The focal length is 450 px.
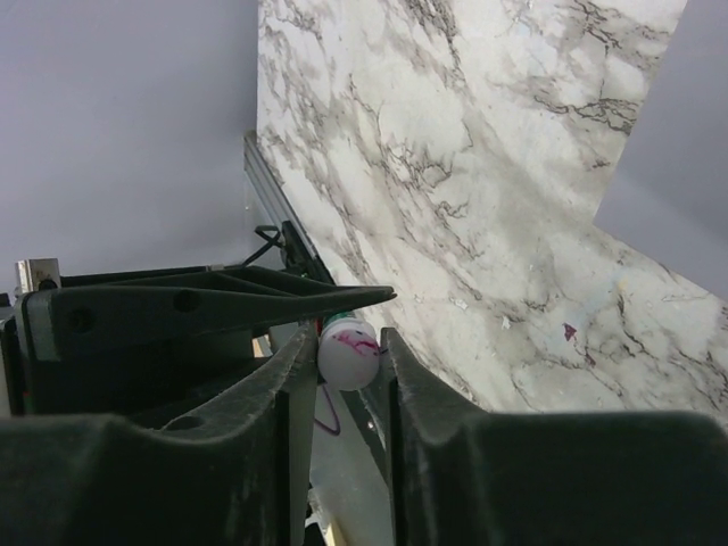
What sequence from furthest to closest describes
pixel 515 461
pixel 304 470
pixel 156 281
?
pixel 156 281 > pixel 304 470 > pixel 515 461

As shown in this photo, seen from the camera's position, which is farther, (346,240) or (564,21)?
(346,240)

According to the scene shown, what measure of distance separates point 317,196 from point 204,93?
27.8 cm

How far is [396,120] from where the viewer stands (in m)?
0.327

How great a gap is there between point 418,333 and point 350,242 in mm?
125

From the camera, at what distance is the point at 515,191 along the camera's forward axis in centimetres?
24.2

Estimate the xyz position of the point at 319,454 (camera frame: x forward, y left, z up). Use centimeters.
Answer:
(74.7, 8.2, -29.9)

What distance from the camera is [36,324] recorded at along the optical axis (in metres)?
0.135

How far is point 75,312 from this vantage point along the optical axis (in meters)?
0.138

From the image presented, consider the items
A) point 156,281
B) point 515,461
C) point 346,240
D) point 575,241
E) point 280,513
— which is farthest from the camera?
point 346,240

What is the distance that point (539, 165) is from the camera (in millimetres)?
223

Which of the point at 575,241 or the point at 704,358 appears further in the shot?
the point at 575,241

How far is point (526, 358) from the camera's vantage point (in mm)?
264

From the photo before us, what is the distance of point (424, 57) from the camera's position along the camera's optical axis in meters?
0.282

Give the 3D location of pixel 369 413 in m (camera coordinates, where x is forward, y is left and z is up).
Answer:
(0.496, -0.002, -0.153)

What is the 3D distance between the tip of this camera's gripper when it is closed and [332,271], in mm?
362

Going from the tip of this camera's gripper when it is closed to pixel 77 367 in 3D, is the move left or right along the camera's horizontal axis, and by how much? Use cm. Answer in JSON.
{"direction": "left", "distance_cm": 9.1}

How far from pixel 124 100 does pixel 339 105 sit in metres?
0.360

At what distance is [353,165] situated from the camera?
1.323ft

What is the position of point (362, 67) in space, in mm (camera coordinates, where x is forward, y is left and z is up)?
(351, 4, 165)

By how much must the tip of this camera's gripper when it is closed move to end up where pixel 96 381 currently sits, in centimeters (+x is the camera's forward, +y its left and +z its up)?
(0.1, 8.7, -1.6)

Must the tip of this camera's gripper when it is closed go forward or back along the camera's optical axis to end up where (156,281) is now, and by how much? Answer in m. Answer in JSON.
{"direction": "forward", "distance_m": 0.025}

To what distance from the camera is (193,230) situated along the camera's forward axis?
0.797 m

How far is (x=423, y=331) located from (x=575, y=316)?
14.9cm

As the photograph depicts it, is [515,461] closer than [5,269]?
Yes

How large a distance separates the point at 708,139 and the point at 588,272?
2.97 inches

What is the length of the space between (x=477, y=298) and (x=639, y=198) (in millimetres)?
127
